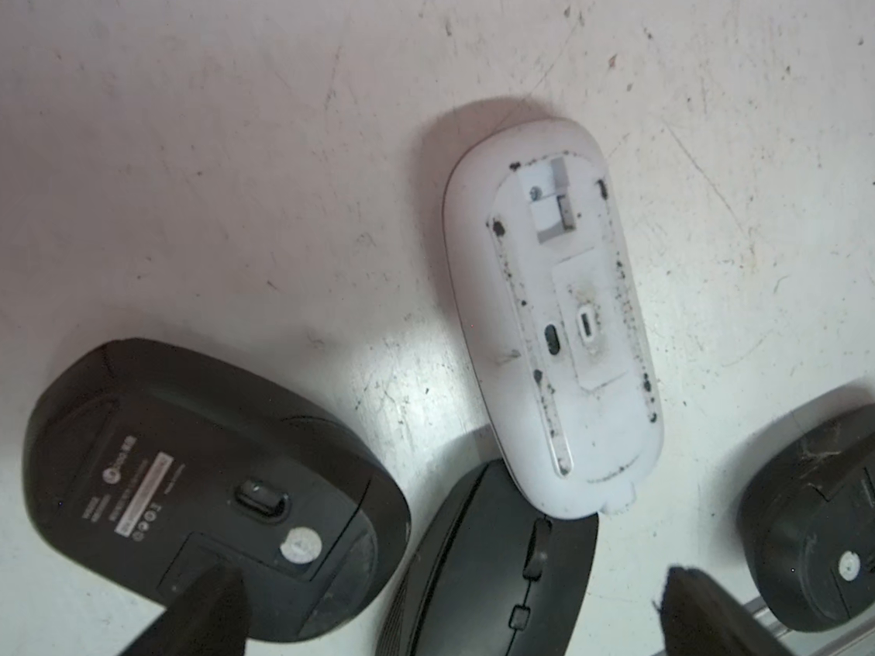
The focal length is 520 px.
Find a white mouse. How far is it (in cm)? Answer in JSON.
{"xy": [539, 259], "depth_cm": 14.2}
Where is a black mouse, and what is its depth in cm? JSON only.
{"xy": [487, 605], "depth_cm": 16.7}
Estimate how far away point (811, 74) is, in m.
0.185
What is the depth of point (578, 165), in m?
0.143
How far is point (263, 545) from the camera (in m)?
0.131
